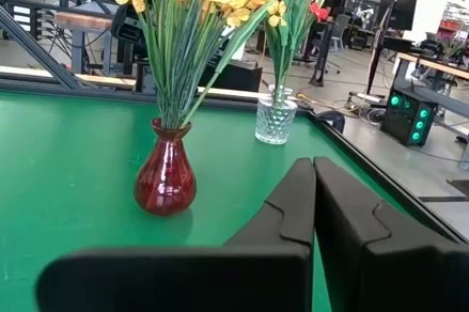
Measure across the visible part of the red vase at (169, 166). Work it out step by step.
Physical span ≈ 9.4 cm
Edge pixels: (161, 214), (176, 130)
Span in pixels = √((176 − 161)² + (214 − 130)²) = 85 px
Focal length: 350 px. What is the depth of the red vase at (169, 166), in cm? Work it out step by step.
Distance from the camera = focal length × physical span ÷ span in pixels = 350 × 9.4 ÷ 85 = 38.7 cm
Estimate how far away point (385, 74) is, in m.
5.14
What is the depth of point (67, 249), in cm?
30.6
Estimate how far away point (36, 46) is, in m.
0.64
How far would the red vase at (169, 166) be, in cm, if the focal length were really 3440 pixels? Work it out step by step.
Distance from the camera = focal length × physical span ÷ span in pixels = 3440 × 9.4 ÷ 85 = 380.4 cm
